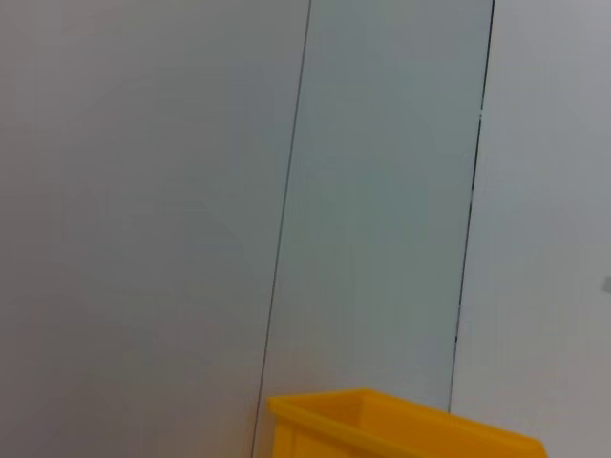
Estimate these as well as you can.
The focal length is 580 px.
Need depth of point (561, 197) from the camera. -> approximately 79.9 centimetres
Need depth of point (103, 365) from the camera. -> approximately 41.6 centimetres
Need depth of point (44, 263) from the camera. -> approximately 38.0 centimetres
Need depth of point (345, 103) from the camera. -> approximately 62.6 centimetres
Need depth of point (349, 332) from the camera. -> approximately 64.9 centimetres
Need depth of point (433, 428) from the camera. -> approximately 53.6 centimetres
